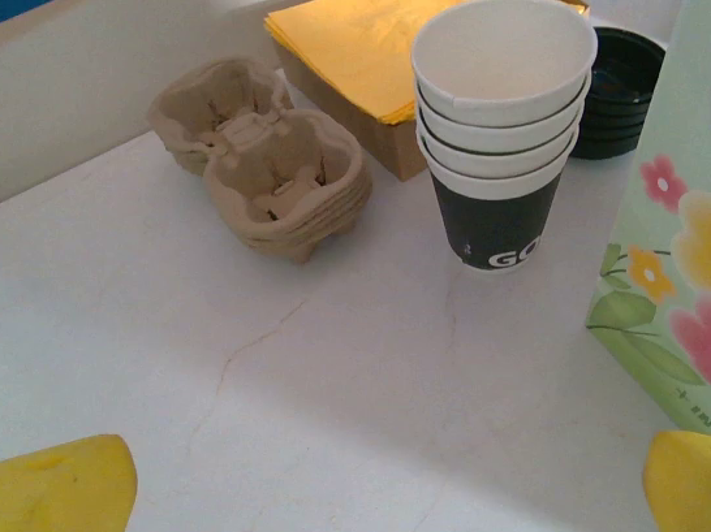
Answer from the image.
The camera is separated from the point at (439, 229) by 0.387 m.
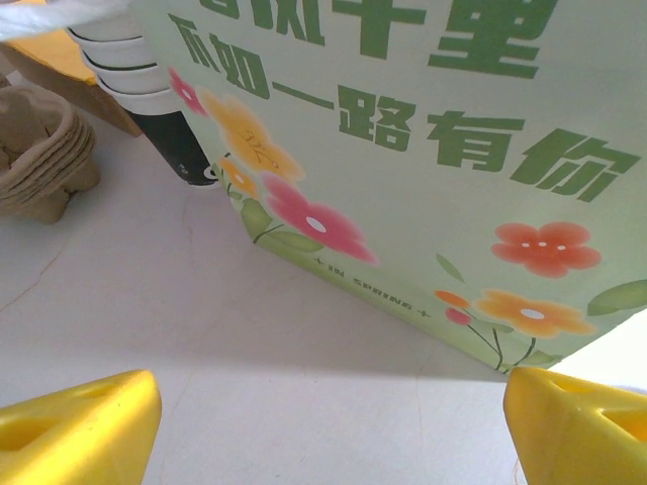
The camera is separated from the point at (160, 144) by 0.290 m.
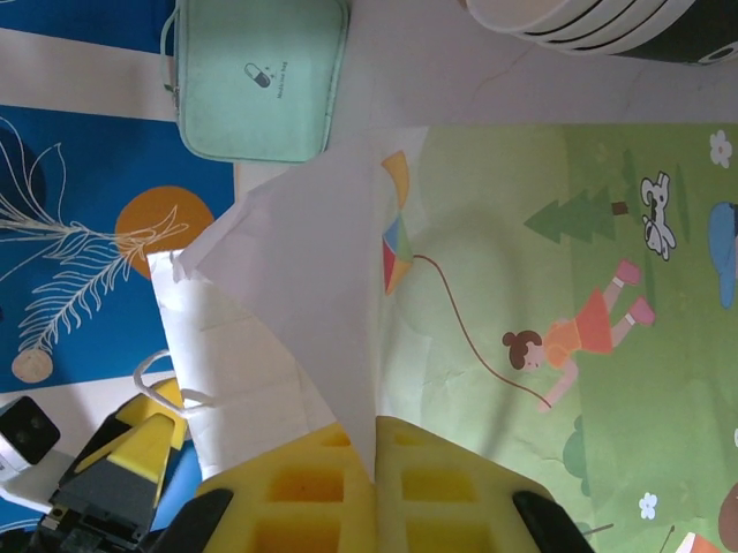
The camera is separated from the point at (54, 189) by 0.670 m.
